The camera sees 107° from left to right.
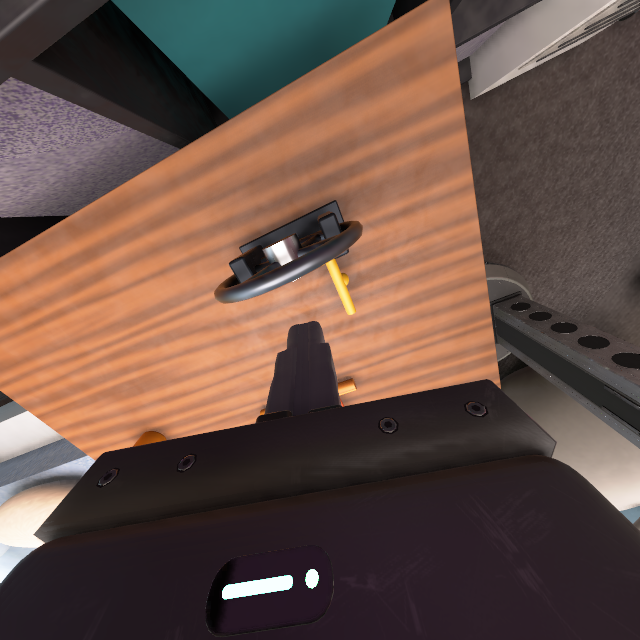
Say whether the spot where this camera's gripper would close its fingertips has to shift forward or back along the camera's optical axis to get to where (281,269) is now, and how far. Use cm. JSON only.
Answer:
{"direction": "forward", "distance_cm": 4.1}

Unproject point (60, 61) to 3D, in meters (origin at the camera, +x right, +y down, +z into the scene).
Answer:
(-0.206, -0.205, 0.186)

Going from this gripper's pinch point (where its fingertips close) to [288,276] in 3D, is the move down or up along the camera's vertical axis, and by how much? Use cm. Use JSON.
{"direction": "up", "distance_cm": 4.6}

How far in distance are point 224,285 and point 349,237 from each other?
15.3 cm

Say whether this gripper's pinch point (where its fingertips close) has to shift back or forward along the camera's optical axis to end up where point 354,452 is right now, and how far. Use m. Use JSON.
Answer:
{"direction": "back", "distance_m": 0.101}

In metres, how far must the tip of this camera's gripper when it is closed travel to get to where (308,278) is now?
0.266

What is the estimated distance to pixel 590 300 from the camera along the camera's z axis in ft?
4.239

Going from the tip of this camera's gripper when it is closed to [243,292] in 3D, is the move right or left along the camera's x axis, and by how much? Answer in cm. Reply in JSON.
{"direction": "left", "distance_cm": 5.9}

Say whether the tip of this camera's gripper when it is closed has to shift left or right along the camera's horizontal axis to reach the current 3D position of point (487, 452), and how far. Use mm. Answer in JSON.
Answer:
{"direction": "right", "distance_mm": 41}

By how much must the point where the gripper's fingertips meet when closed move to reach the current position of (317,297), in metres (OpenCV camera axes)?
(0.004, -0.051, 0.268)

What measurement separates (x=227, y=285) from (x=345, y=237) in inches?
6.02

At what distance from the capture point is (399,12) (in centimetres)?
45.2

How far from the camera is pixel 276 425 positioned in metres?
0.063

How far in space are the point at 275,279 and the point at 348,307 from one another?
0.201 metres

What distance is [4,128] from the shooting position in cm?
27.3

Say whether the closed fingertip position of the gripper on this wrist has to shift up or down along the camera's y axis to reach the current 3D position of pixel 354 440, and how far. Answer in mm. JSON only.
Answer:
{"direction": "down", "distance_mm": 17}

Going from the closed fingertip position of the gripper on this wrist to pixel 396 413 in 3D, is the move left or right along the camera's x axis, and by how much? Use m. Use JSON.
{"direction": "right", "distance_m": 0.027}

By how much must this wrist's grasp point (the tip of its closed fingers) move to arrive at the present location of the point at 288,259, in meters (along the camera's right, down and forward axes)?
(-0.026, -0.077, 0.104)

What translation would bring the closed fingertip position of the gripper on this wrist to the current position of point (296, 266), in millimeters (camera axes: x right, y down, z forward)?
(-11, -54, 40)

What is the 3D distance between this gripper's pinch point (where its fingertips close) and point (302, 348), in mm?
32
